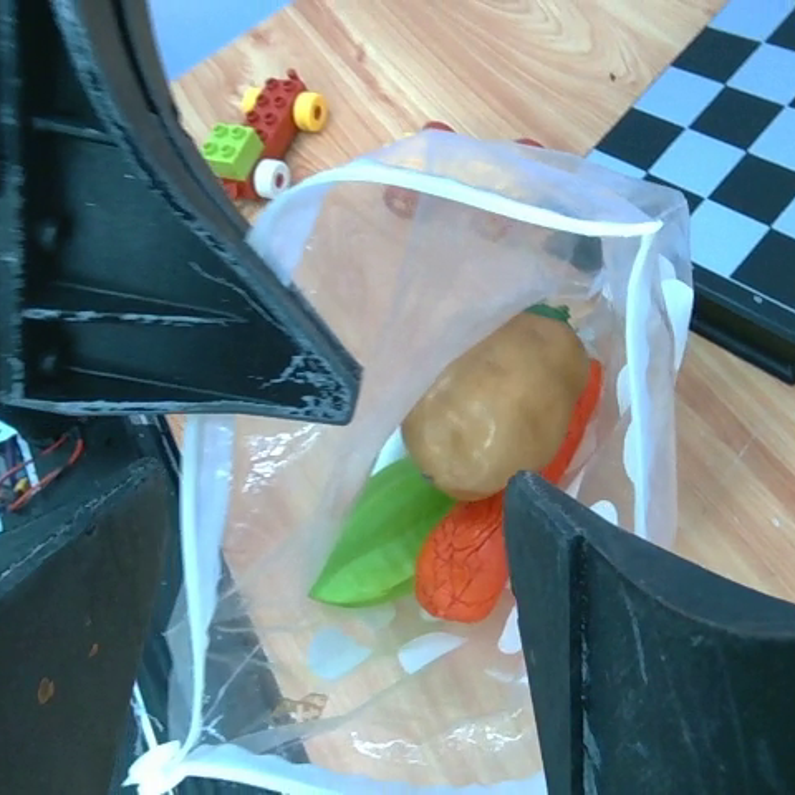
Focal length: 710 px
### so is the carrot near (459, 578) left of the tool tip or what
No

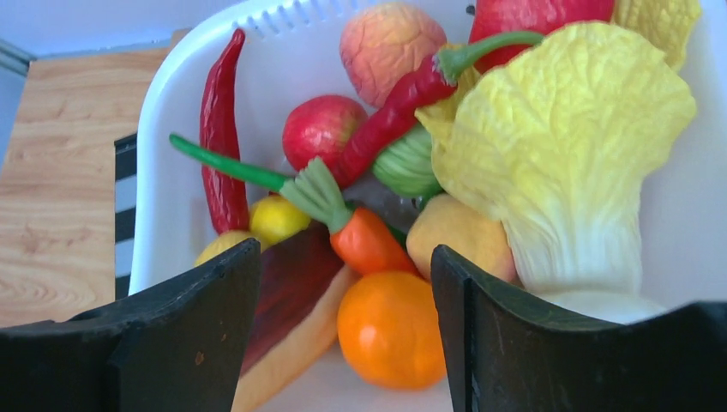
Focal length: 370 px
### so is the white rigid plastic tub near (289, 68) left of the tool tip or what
Yes

